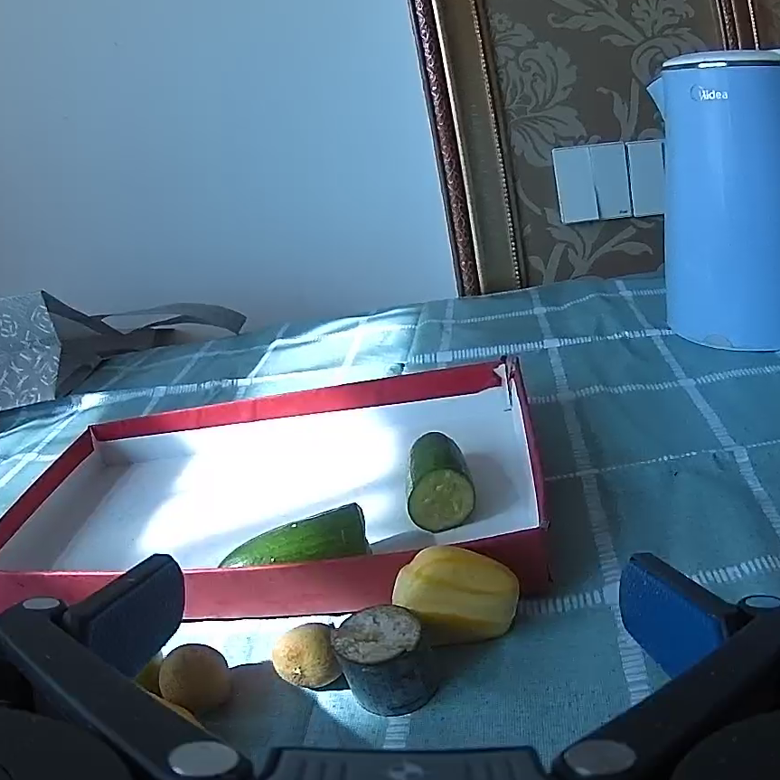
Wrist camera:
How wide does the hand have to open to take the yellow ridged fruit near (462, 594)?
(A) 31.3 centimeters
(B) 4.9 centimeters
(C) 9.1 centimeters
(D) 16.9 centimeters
B
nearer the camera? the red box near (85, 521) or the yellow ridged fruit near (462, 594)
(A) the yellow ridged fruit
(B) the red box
A
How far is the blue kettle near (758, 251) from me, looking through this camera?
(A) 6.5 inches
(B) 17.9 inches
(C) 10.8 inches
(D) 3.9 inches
B
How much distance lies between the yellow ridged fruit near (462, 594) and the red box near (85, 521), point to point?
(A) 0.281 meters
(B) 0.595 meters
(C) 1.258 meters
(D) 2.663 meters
A
